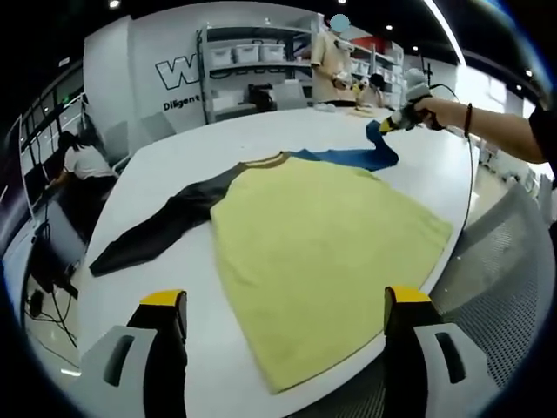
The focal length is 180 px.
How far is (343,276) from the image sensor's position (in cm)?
20.0

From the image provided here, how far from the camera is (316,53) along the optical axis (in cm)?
106.9

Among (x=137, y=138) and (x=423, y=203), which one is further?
(x=137, y=138)

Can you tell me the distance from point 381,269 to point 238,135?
2.233ft

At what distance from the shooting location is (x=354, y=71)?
2387 mm

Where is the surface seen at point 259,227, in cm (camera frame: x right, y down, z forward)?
(-3.3, 2.8, 27.0)

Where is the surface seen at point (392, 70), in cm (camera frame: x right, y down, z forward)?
(260.5, -327.3, 287.1)

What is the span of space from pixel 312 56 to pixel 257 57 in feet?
3.130

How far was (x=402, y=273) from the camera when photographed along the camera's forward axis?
7.55 inches

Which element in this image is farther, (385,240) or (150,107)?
(150,107)

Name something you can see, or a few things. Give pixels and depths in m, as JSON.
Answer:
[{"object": "shirt", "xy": [322, 252], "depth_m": 0.230}, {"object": "white tabletop", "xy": [202, 274], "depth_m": 0.211}]

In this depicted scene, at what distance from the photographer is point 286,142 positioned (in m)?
0.579

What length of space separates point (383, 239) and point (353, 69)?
134.30 inches

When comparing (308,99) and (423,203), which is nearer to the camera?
(423,203)

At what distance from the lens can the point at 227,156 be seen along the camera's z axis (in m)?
0.510

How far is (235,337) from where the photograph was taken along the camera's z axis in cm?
15.1

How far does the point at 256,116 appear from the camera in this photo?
3.362ft

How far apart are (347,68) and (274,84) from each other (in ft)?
3.086
